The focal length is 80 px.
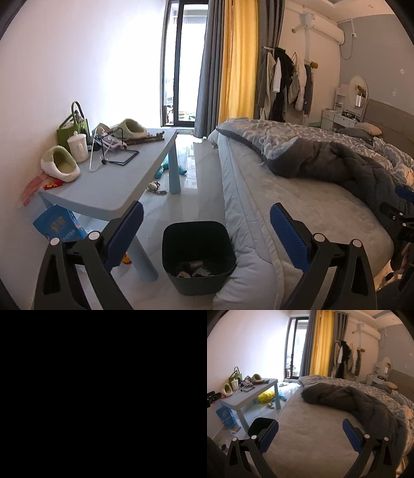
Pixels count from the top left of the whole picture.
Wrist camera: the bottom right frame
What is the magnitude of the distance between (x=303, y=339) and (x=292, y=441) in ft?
8.447

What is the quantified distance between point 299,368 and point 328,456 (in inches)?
98.98

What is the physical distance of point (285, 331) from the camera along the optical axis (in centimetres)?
167.7

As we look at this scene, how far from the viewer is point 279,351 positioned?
1787 mm

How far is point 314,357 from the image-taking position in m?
1.877

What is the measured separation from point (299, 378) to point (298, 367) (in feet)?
5.100

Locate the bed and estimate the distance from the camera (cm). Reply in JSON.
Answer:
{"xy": [323, 426], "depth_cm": 36.0}

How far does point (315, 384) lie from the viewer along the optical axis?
0.522m

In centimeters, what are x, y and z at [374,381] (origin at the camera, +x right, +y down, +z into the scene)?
(179.0, -43.0, 164.5)

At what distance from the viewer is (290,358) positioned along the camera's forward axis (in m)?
2.265

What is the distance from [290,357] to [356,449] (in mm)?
2650

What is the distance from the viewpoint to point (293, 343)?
201.0cm

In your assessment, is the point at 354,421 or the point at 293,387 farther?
the point at 293,387

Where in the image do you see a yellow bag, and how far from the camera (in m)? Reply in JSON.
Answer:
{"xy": [266, 396], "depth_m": 1.234}

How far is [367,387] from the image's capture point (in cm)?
110.1

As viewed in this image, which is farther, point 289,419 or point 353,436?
point 289,419

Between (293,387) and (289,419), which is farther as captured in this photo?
(293,387)

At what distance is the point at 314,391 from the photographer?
0.494 metres

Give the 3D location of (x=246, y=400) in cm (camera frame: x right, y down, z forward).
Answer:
(-50.8, 2.6, 48.0)
